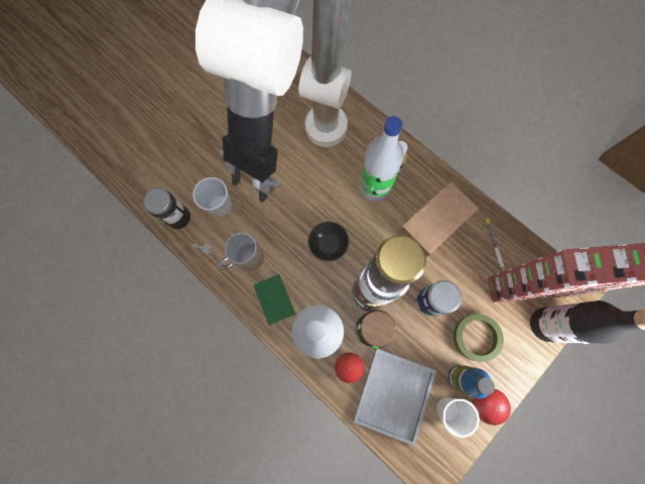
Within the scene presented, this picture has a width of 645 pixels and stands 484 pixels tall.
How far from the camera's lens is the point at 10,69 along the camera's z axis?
107.8 centimetres

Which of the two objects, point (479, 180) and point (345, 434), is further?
point (479, 180)

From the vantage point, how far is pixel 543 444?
165.3 cm

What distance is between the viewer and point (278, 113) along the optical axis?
3.378 feet

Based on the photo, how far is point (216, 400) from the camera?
67.71 inches

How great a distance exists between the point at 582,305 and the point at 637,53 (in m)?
2.07

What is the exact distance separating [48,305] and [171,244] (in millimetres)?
1286

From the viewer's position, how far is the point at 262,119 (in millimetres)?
478

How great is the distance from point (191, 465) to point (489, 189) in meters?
1.81

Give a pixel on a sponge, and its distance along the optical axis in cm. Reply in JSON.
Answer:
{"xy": [274, 299], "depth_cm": 89.1}

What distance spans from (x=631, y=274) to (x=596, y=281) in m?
0.06

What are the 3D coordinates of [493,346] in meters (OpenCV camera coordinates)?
(0.377, 0.230, 0.877)

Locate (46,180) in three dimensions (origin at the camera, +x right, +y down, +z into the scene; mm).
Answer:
(-1368, -303, 1973)

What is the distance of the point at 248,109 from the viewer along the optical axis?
45.9 centimetres

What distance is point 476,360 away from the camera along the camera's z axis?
857 mm

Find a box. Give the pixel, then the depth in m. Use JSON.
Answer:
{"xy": [439, 218], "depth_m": 0.880}

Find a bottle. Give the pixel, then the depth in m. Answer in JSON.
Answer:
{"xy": [382, 162], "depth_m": 0.772}

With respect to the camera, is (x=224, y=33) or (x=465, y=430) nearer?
(x=224, y=33)

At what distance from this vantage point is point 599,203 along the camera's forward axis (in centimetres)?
188.4

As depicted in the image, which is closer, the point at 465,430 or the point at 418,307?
the point at 465,430
